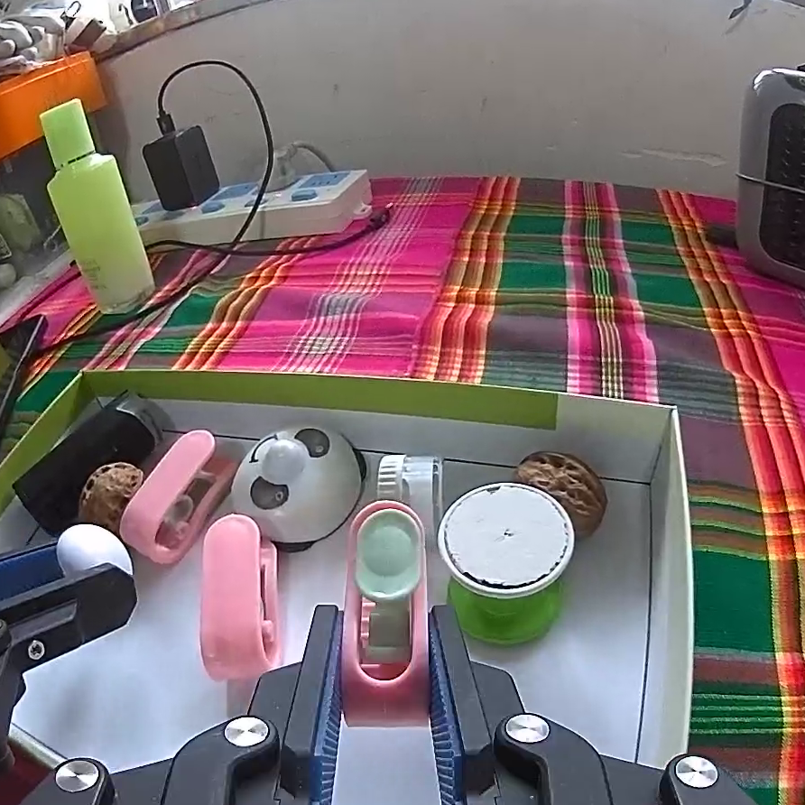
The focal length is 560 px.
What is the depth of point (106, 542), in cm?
14.8
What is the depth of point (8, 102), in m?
0.34
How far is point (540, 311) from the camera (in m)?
0.26
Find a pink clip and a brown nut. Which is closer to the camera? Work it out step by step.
Pink clip: pixel (163, 516), depth: about 17.4 cm
Brown nut: pixel (559, 476), depth: about 15.4 cm
Compare the depths: 15.4 < 17.4
Closer: brown nut
